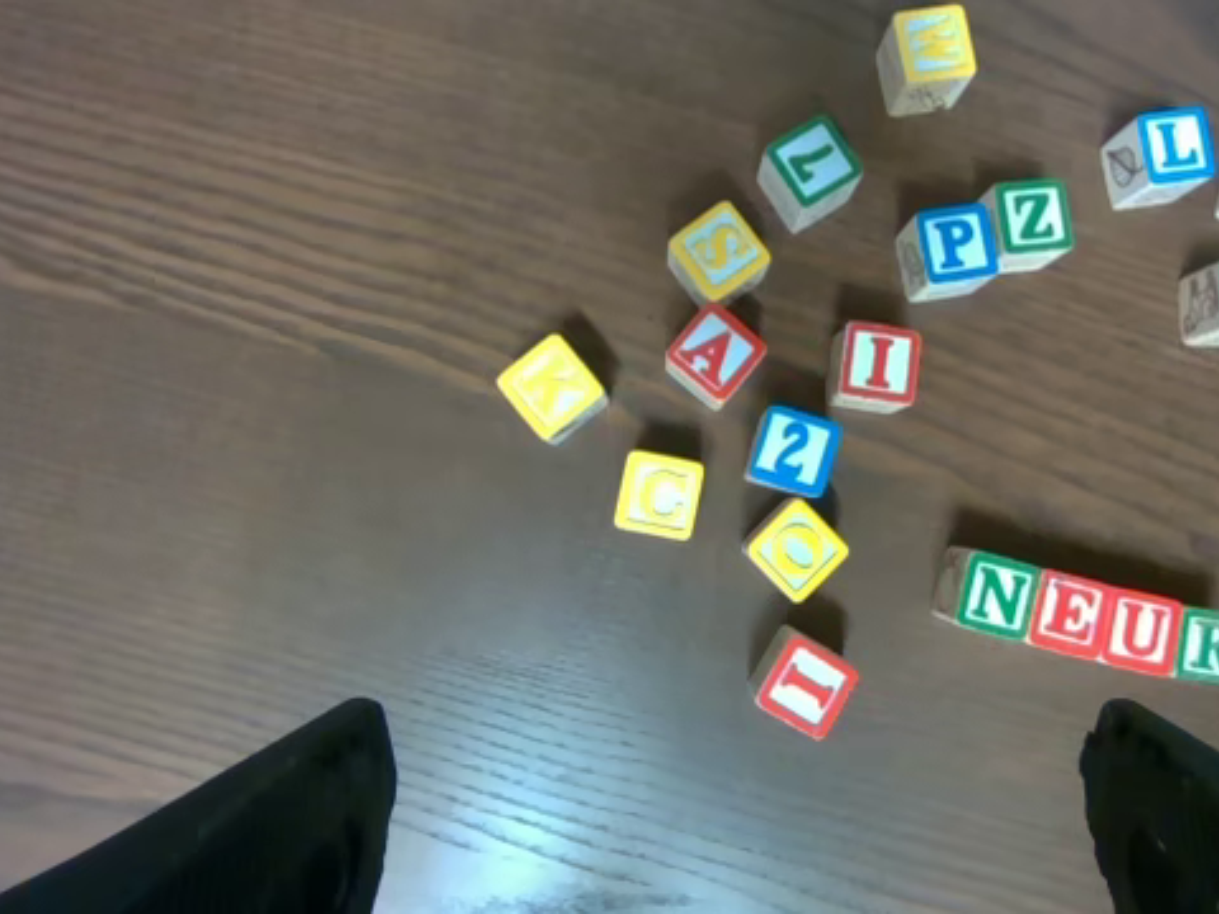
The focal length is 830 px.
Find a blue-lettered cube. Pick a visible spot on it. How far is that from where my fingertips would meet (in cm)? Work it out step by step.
Where the fingertips would meet: pixel (723, 749), depth: about 9.5 cm
Blue-lettered cube: pixel (796, 450), depth: about 31.8 cm
Ahead = object depth - fingertip depth = 31.8 - 9.5 = 22.3 cm
Right of the fingertips: about 2.6 cm
Down from the fingertips: about -3.6 cm
Total distance = sqrt(ahead^2 + right^2 + down^2) = sqrt(22.3^2 + 2.6^2 + (-3.6)^2) = 22.7 cm
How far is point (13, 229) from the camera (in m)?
0.33
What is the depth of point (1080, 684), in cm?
35.2
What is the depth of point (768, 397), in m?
0.35
